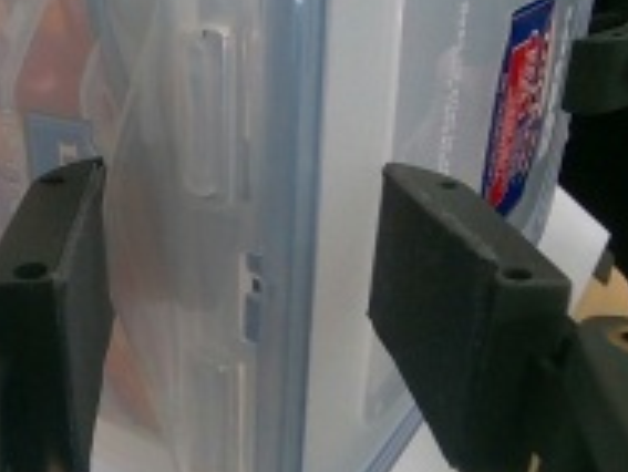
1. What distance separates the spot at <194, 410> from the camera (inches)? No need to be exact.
5 in
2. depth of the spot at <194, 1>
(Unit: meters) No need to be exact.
0.10 m
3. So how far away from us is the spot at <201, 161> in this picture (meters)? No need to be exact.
0.11 m
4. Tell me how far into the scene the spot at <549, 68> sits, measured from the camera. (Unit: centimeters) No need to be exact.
24 cm
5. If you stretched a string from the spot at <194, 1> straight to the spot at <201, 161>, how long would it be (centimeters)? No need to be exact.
2 cm
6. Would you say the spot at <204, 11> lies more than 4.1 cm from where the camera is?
yes
